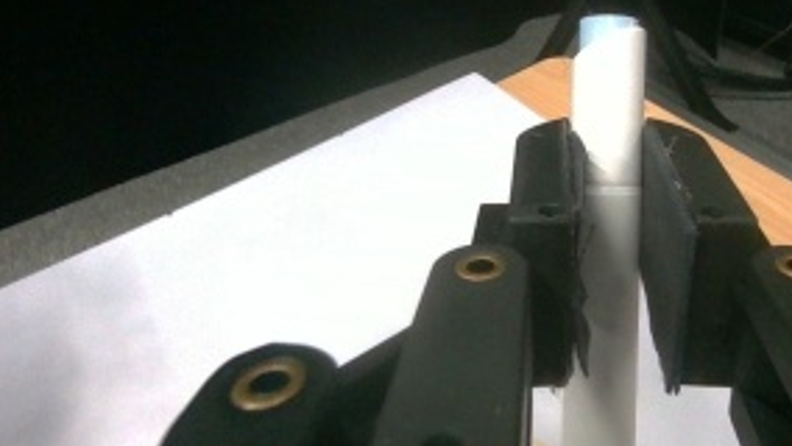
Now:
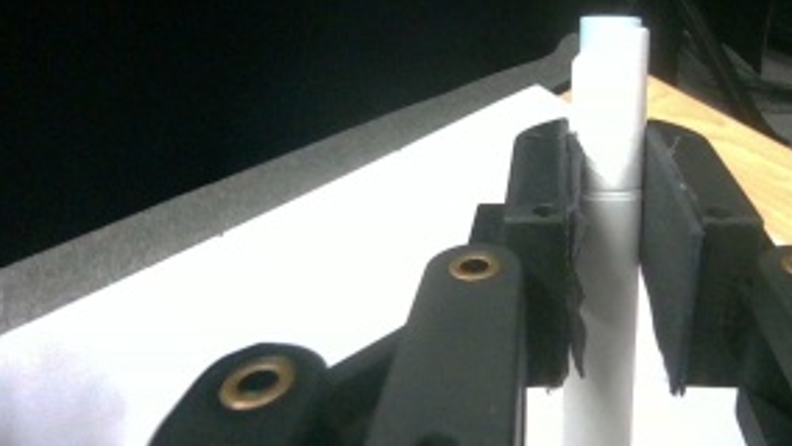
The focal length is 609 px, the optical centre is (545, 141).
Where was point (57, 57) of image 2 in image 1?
[2, 41]
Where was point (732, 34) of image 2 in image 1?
[685, 22]
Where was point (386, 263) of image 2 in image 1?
[328, 238]
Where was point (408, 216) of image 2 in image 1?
[350, 195]
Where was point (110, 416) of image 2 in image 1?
[67, 379]
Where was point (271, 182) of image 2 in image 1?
[229, 167]
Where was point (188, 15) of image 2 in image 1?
out of view
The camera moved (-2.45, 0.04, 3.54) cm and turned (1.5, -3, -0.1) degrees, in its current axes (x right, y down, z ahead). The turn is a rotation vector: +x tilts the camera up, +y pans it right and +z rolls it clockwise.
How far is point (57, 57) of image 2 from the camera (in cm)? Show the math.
In image 1: (2, 41)
Lens distortion: small
With the camera's turn undone = (2, 41) rotated by (-1.5, 3, 0.1) degrees = (59, 60)
Disparity in y = 60 - 57 = 3 px, too small to triangulate
Depth ≈ 100.3 cm
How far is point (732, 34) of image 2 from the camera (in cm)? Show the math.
In image 1: (685, 22)
Lens distortion: small
With the camera's turn undone = (685, 22) rotated by (-1.5, 3, 0.1) degrees = (718, 37)
Disparity in x = 718 - 732 = -14 px
Pixels from centre = 718 - 545 = 173 px
Depth = (focal length · move right - pixels from centre · move ahead) / disparity = (609 · (-2.45) - 173 · 3.54) / (-14) = (-1492.05 - 612.42) / (-14) = -2104.47 / (-14) = 150.3 cm
